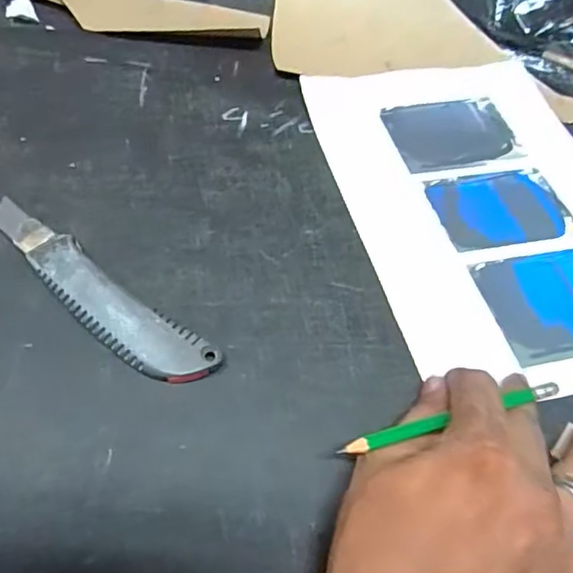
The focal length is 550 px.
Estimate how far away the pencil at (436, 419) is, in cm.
27.4
